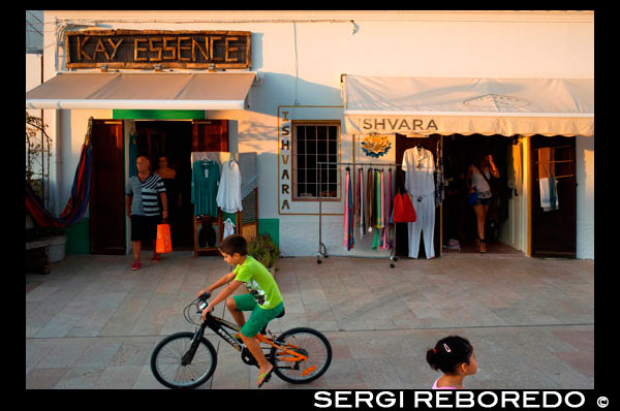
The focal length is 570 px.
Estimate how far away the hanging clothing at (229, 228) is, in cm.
989.8
